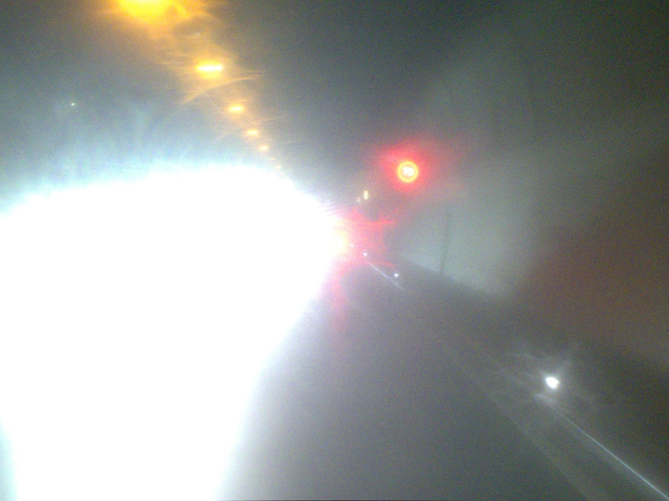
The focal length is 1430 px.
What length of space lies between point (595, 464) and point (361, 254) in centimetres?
2608

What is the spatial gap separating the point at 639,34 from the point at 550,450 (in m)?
6.22

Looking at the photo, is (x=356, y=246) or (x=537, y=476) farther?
(x=356, y=246)

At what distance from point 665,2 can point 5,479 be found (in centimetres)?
783

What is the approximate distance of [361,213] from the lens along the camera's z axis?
3493cm

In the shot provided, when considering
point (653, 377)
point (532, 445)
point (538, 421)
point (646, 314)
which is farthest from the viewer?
point (646, 314)

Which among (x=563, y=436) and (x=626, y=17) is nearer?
(x=563, y=436)

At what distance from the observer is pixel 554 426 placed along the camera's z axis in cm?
1041

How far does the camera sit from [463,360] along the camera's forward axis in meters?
15.7

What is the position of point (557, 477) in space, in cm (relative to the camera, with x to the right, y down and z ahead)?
(133, 135, 855)

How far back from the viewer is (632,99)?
15234mm

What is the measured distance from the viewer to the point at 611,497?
798cm

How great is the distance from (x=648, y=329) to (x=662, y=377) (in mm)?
1593

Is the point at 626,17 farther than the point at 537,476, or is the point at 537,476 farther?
the point at 626,17

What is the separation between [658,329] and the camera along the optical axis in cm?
1399

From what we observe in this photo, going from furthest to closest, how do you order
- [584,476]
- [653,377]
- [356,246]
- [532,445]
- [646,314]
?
[356,246] → [646,314] → [653,377] → [532,445] → [584,476]

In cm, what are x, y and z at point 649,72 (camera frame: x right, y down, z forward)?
(312, -175, 1420)

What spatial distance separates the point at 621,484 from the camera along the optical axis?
8.04 meters

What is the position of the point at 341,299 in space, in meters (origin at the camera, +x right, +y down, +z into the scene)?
(0.18, 1.18, 34.93)

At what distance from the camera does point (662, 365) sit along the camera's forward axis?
13242mm

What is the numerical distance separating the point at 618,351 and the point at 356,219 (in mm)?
20390

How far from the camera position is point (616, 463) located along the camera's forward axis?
8.31m

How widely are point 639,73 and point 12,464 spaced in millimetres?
8086
